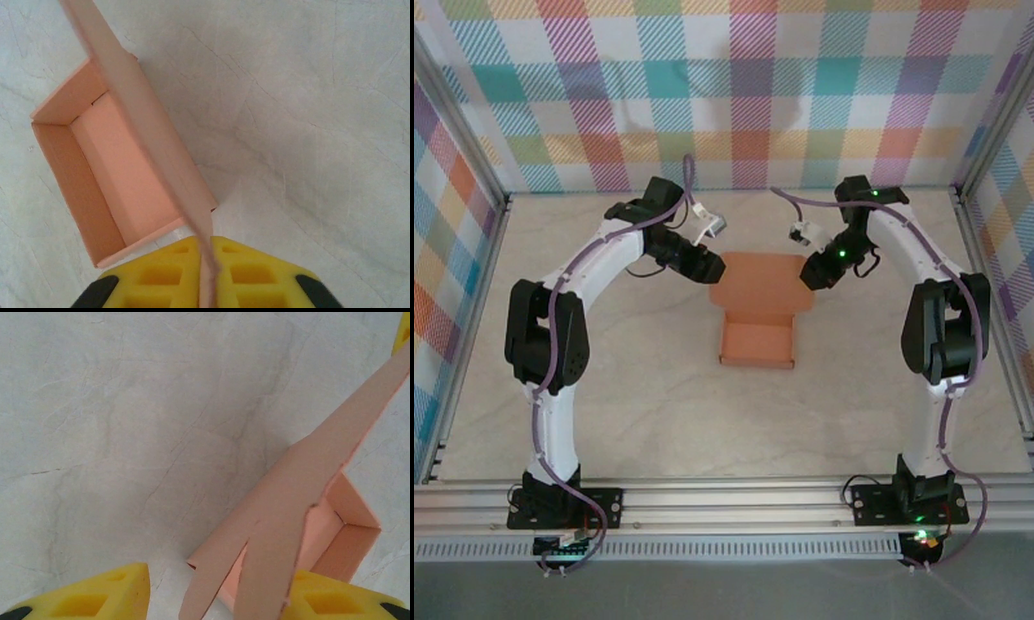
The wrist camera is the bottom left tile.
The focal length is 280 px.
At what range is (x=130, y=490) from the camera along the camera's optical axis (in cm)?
20.6

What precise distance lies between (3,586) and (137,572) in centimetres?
14.3

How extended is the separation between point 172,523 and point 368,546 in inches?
6.97

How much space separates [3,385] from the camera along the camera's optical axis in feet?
0.60

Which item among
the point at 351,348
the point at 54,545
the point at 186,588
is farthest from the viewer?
the point at 351,348

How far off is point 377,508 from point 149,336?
0.992 feet

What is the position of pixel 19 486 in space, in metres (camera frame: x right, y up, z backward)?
(-0.121, -0.013, -0.177)

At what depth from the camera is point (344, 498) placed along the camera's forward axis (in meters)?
0.26

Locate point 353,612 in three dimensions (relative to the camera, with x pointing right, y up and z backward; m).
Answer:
(0.034, -0.034, -0.063)

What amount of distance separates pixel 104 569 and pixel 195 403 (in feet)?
0.48

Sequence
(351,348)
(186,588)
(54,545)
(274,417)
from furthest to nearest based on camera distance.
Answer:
1. (351,348)
2. (274,417)
3. (186,588)
4. (54,545)

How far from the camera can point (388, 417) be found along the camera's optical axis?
345mm

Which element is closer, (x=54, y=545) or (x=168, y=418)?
(x=54, y=545)

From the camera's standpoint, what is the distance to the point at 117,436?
0.21m

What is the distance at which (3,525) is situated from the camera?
17.1 centimetres

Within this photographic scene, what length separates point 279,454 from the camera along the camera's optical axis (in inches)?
10.53

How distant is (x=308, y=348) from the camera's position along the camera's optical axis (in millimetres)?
304

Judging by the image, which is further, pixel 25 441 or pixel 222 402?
pixel 222 402

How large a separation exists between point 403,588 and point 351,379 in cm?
25.0

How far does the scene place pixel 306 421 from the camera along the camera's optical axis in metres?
0.29

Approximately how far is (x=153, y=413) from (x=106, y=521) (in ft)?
0.30

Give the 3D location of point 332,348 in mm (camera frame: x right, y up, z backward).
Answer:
(147, 136, -321)

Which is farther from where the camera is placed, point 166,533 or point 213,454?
point 213,454
